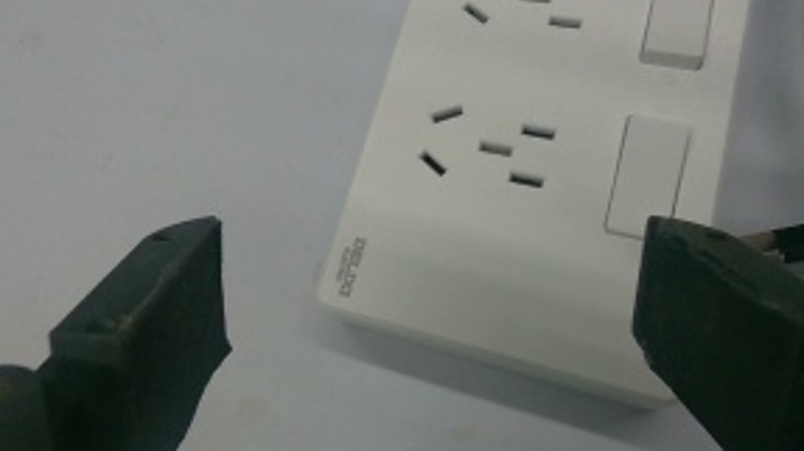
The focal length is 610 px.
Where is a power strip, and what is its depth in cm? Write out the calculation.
Location: (547, 138)
Edge pixels: (391, 73), (724, 149)
Size in pixels = √((724 − 391)² + (149 − 73)²) = 342 px
Real size ≈ 8.3 cm
Distance from the camera = focal length × real size / size in pixels = 610 × 8.3 / 342 = 14.8 cm
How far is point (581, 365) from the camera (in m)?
0.132
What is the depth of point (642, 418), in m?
0.148
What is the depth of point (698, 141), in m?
0.140
